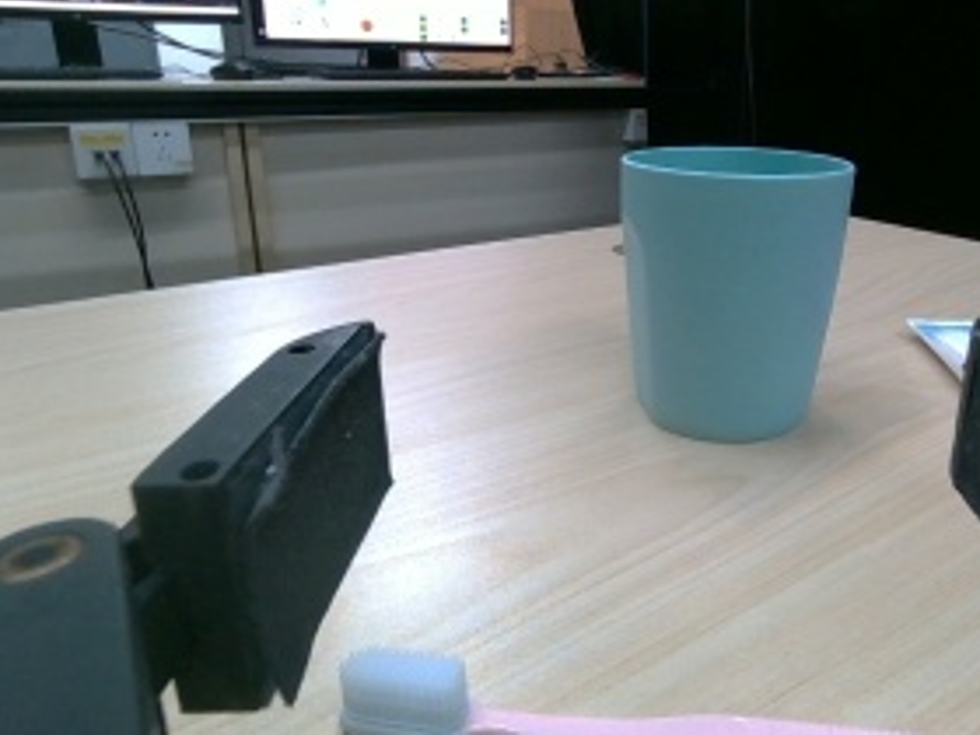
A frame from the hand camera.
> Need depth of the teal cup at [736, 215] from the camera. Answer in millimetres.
Around 249 millimeters.
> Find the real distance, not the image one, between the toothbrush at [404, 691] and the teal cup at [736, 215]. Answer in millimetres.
Around 167 millimeters.
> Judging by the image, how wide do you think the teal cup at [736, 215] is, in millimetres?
Around 75 millimeters.
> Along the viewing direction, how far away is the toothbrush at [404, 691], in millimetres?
Around 158 millimeters.
